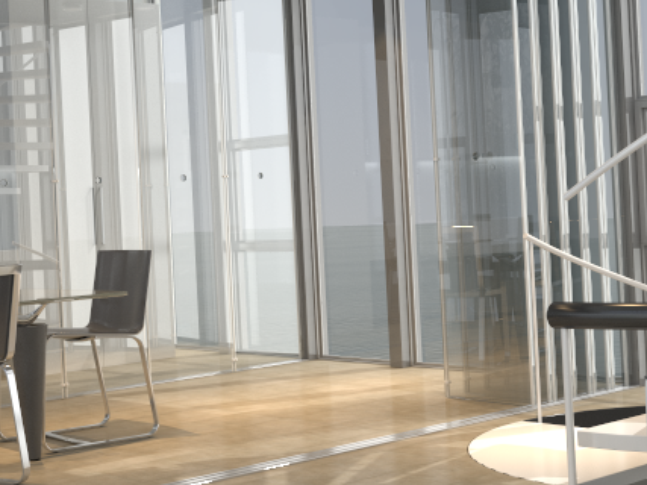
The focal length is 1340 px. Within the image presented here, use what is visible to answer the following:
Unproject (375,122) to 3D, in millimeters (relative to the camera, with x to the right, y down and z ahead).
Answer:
(350, -821, 9120)

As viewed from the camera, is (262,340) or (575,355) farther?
(262,340)

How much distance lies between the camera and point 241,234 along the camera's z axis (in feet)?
30.1

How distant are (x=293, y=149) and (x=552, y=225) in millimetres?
2821

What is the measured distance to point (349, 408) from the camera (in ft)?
23.9

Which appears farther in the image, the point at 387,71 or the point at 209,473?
the point at 387,71

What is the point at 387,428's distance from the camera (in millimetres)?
6611

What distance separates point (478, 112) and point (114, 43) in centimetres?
260

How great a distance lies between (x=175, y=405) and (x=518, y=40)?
282 cm

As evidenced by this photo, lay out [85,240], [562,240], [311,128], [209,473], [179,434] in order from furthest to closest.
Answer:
[311,128] > [85,240] > [562,240] > [179,434] > [209,473]

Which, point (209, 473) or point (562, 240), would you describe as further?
point (562, 240)

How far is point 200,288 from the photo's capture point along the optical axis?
8.93m

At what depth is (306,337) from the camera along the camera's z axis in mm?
9578

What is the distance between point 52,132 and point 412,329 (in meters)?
2.70

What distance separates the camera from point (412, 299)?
896 centimetres

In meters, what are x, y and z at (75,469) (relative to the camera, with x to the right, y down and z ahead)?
(-1.09, 0.99, 5.92)

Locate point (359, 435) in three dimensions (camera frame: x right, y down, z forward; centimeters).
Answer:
(17, 92, 643)

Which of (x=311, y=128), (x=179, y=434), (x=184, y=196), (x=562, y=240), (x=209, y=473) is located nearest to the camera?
(x=209, y=473)

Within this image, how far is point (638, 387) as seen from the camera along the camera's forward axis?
757 centimetres

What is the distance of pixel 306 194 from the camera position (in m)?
9.58

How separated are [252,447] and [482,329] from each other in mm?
1626

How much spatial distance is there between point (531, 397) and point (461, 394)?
516 millimetres

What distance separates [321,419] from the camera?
275 inches
